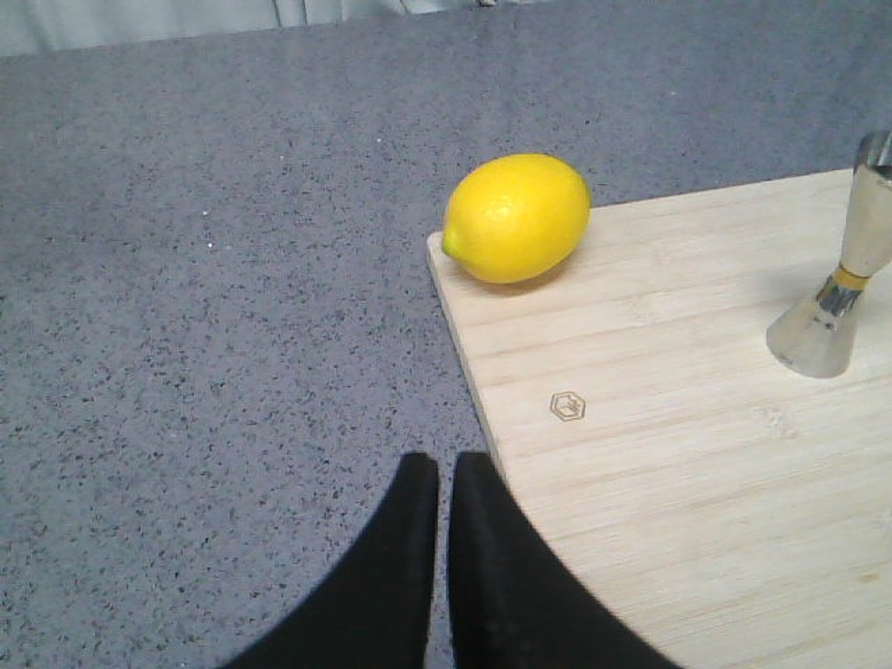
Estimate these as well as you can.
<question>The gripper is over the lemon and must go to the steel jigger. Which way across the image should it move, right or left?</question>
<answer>right</answer>
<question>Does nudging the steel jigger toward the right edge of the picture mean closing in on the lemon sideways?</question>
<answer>no</answer>
